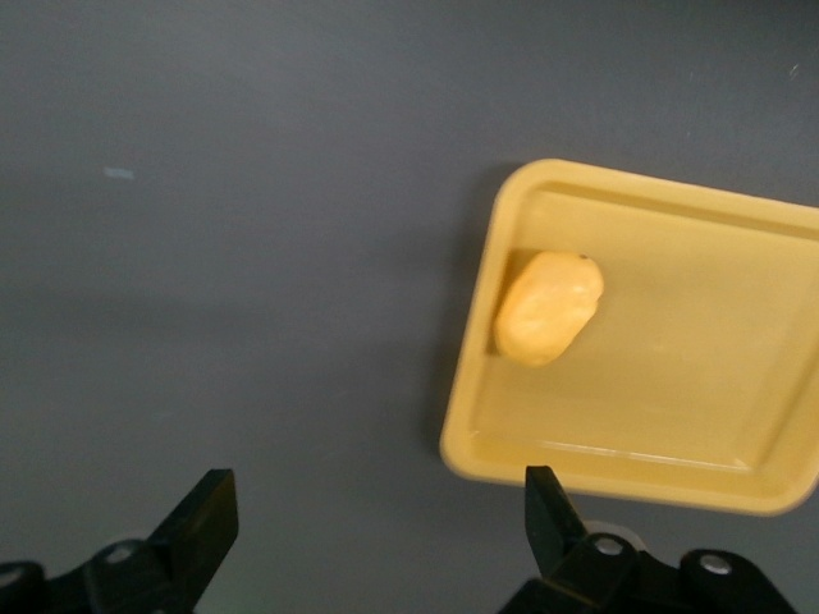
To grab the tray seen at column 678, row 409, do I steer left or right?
right
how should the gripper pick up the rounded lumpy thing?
close the fingers gently around its narrower sides and lift it straight up, since it looks smooth and might slip.
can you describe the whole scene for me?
a yellow tray with rounded corners sits on a plain dark grey surface, running off the right side of the view. a smooth, lumpy yellow-orange object lies inside it, near the left edge. two black gripper fingers poke in from the bottom.
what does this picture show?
it's a view from above of a yellow-orange lumpy object in a yellow tray on a dark grey surface, with black gripper fingers at the bottom.
